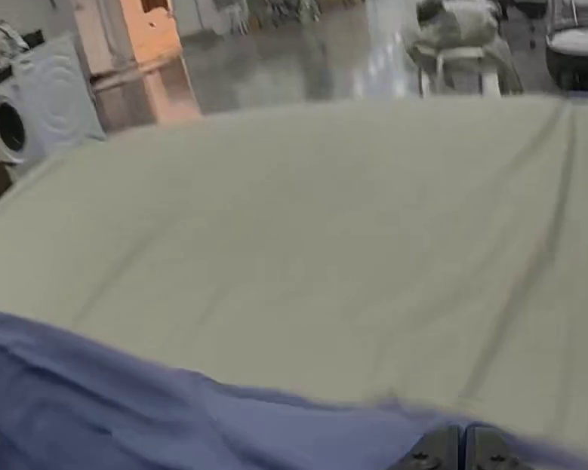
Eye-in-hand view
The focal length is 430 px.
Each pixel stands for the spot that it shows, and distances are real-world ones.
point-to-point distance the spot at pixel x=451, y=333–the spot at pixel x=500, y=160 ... 329 millimetres.
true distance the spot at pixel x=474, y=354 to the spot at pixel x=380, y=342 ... 83 millimetres.
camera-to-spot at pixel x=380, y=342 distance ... 360 millimetres.
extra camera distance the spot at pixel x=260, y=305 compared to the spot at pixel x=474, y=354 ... 126 millimetres.
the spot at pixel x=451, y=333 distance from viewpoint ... 343 millimetres.
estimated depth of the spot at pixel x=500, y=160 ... 555 millimetres.
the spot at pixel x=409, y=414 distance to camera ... 292 millimetres.
